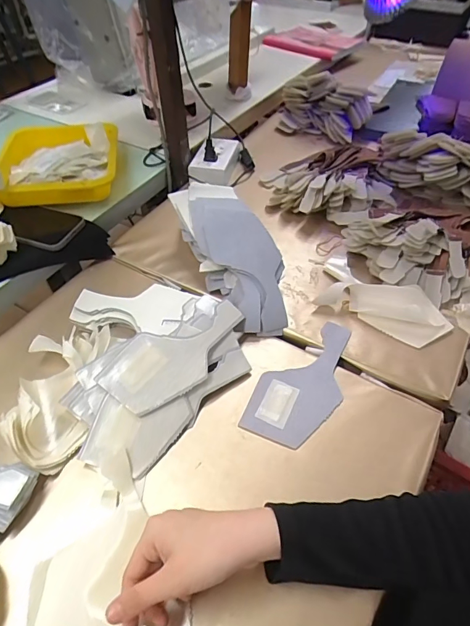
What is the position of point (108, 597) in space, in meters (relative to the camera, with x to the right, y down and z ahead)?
(-0.103, 0.233, 0.341)

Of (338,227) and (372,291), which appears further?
(338,227)

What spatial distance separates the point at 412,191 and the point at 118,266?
51.3 centimetres

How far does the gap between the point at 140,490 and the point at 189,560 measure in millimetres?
116

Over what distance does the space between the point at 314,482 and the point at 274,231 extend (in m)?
0.400

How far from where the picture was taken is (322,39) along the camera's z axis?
1240mm

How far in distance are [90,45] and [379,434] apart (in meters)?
1.041

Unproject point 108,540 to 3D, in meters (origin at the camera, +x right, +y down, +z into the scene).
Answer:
(-0.116, 0.209, 0.383)

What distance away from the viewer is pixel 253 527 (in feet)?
1.078

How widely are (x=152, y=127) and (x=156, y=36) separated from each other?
0.282m

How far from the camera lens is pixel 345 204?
0.671 m

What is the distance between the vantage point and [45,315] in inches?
23.21

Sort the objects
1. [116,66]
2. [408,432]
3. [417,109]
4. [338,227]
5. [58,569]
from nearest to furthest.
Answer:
[58,569]
[408,432]
[338,227]
[417,109]
[116,66]

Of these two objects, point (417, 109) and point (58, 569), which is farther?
point (417, 109)

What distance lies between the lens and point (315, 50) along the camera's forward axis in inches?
49.67

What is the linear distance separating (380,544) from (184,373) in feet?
0.826

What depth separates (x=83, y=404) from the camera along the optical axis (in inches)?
17.86

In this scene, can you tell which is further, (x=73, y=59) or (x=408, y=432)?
(x=73, y=59)

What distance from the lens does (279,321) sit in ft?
1.789

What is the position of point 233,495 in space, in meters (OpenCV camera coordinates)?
(-0.002, 0.181, 0.415)

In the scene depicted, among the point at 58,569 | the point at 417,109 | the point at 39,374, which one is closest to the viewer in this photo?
the point at 58,569

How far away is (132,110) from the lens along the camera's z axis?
0.955 metres

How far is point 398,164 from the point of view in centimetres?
72.4
